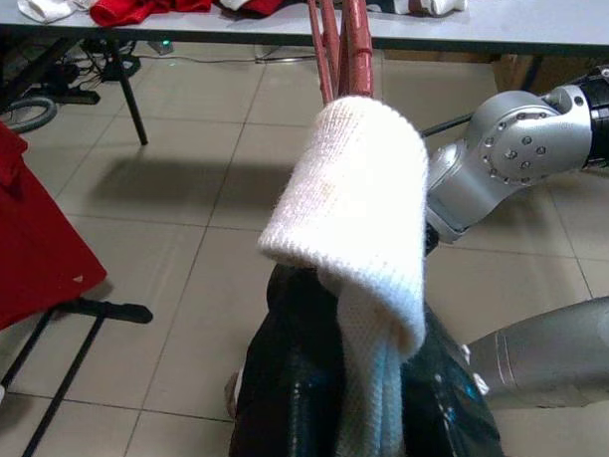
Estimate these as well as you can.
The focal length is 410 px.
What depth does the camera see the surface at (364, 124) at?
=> Approx. 6.3 cm.
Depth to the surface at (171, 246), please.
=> Approx. 119.1 cm.
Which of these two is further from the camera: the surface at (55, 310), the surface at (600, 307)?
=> The surface at (55, 310).
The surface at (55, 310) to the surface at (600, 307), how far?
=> Approx. 115.5 cm.
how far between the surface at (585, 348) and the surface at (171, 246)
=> Approx. 104.6 cm.
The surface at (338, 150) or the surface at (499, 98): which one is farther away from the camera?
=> The surface at (499, 98).
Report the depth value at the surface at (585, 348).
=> Approx. 37.0 cm.
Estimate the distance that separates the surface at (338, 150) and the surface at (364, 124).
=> Approx. 0.6 cm.
